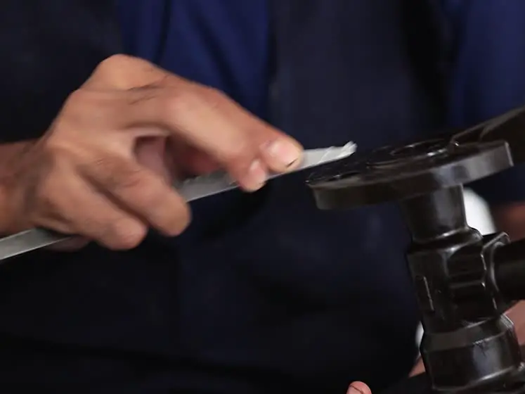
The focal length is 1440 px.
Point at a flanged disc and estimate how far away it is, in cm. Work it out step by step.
Pixel: (405, 172)
Edge pixels: (311, 188), (509, 154)
Apparent size = √((509 − 311)² + (188 − 154)²) = 201 px
Actual size ≈ 9.8 cm
Depth = focal length × actual size / apparent size = 1440 × 9.8 / 201 = 70.2 cm
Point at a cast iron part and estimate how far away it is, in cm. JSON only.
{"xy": [490, 272], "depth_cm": 72.1}
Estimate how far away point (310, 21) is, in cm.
102.1
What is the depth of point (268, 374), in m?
1.04
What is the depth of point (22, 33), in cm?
99.2
